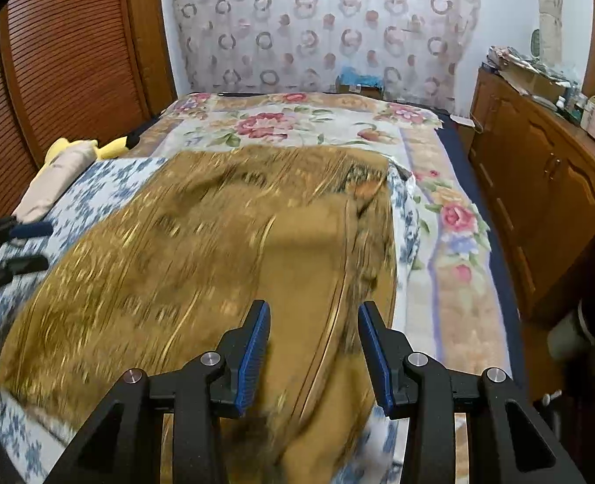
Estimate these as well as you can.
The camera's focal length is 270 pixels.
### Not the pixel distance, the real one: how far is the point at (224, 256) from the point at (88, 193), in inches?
approx 13.7 inches

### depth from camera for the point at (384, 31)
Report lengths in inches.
53.9 inches or so.

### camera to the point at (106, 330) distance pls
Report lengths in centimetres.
That's 15.8 centimetres.

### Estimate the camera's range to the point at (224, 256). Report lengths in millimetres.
It's about 171 millimetres away.

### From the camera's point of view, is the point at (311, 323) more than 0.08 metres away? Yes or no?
yes

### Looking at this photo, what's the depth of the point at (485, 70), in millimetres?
I'd estimate 1256 millimetres.

